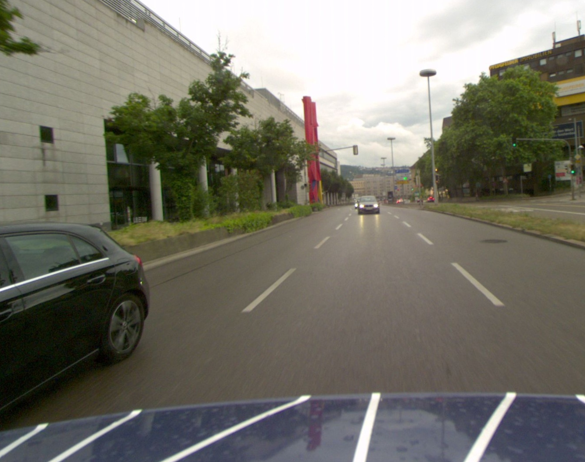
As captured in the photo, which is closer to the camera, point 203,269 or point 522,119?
point 203,269

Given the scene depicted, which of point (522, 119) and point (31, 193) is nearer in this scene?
point (31, 193)

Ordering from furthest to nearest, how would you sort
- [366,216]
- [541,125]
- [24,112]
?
[541,125] → [366,216] → [24,112]

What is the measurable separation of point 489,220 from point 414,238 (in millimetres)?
5193

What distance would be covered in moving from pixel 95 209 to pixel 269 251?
1414cm

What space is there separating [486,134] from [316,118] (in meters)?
24.6

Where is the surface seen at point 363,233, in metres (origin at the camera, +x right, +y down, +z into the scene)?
(3.01, 0.11, 15.84)

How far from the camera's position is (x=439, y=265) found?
8218mm

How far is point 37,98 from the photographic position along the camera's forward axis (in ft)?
64.7

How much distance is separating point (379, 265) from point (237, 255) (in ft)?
14.9

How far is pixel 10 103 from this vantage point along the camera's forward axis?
18461 mm

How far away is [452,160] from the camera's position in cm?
6731

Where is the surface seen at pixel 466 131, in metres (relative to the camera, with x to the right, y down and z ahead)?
(24.17, -13.52, 50.23)

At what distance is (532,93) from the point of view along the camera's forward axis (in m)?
46.1

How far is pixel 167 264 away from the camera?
10.6 meters

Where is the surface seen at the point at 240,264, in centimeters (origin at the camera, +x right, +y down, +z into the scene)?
(-110, 77, 1035)

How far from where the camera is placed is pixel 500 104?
47.6 m

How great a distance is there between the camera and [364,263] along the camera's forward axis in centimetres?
927

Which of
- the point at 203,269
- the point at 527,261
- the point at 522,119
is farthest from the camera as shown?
the point at 522,119

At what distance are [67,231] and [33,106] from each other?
5654 mm

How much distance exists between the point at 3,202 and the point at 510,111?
53.3m

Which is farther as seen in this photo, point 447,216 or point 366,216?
point 366,216

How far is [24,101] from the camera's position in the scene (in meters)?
19.1
